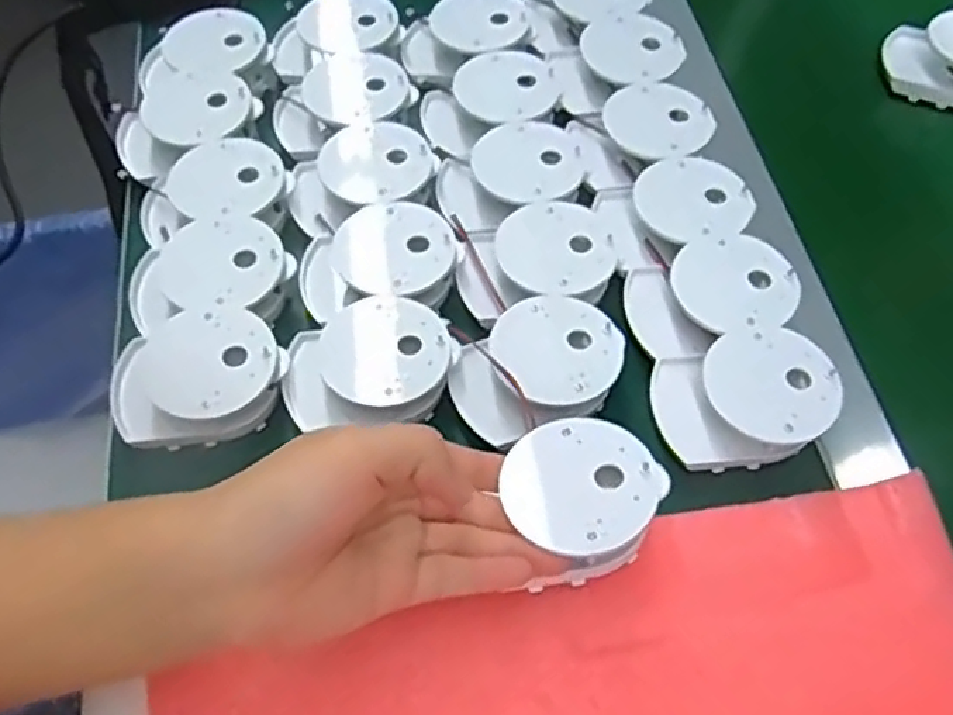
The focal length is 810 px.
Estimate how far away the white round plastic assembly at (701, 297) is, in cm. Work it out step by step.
Edge pixels: (628, 324), (791, 265)
Real size ≈ 9.0 cm
Size in pixels = √((791 - 628)² + (324 - 265)²) = 173 px
Distance from the camera = focal length × real size / size in pixels = 810 × 9.0 / 173 = 42.1 cm
